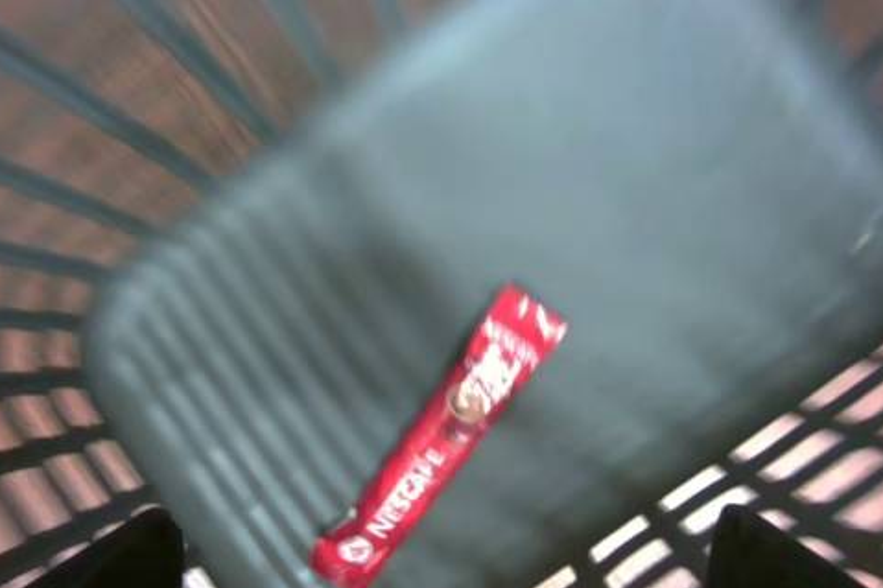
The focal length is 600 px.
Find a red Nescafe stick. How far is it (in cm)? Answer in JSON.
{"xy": [522, 329], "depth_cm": 27.3}
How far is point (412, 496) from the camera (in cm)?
27.2
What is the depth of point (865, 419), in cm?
21.4
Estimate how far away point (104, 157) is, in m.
0.220
